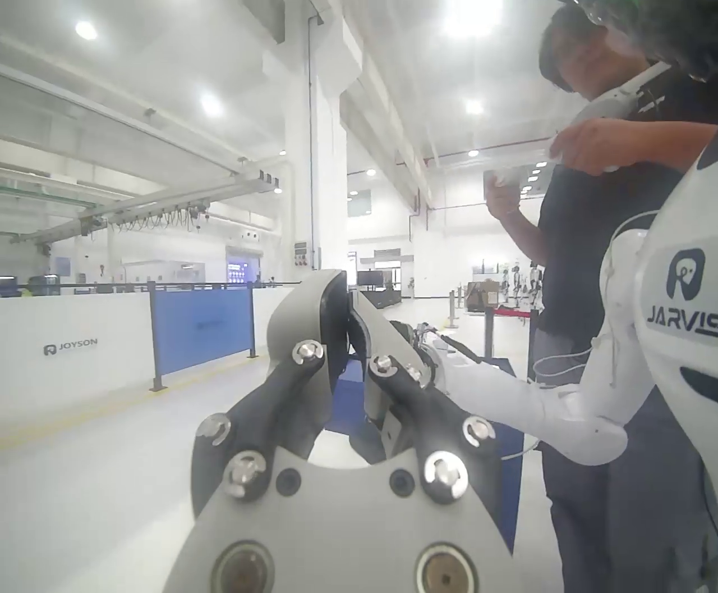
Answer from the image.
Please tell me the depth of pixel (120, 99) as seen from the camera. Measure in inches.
approx. 133.3 in

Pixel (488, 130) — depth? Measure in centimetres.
approx. 653.6 cm

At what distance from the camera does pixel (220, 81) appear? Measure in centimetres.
approx. 393.9 cm

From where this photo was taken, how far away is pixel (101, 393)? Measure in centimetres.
approx. 242.8 cm

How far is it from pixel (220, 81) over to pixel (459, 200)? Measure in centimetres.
approx. 613.5 cm

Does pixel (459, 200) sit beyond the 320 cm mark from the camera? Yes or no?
yes

